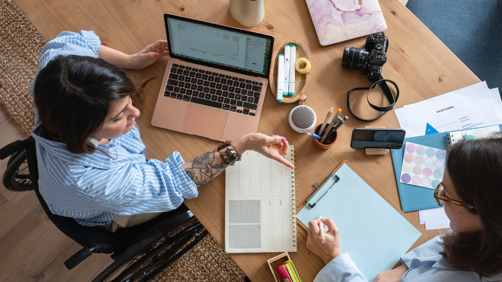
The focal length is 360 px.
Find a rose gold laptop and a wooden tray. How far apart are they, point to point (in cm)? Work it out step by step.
Rose gold laptop: at (213, 79), depth ≈ 106.0 cm
Wooden tray: at (298, 75), depth ≈ 107.7 cm
Difference in the image plane ≈ 25.5 cm
Depth difference = 107.7 − 106.0 = 1.7 cm
Straight-line distance = √(difference in the image plane² + depth difference²) = √(25.5² + 1.7²) = 25.6 cm
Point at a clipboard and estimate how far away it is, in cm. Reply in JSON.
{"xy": [364, 225], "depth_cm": 97.5}
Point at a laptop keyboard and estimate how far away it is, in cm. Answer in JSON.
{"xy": [213, 90], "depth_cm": 105.9}
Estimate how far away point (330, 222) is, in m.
0.952
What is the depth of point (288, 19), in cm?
112.9
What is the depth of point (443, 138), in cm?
102.6
